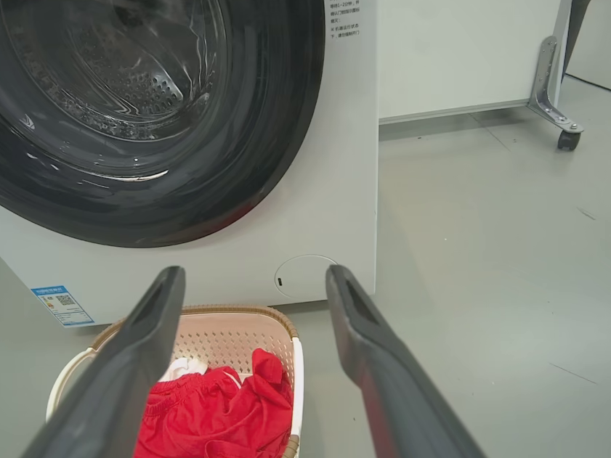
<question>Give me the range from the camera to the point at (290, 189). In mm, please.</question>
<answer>498 mm</answer>
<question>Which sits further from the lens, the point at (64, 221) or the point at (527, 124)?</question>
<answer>the point at (527, 124)</answer>
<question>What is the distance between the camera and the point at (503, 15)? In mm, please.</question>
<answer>973 mm</answer>
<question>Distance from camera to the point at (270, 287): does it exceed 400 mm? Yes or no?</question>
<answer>yes</answer>
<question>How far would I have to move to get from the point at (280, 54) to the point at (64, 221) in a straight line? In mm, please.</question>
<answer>358 mm</answer>
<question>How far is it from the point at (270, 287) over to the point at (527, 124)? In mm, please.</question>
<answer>1003 mm</answer>
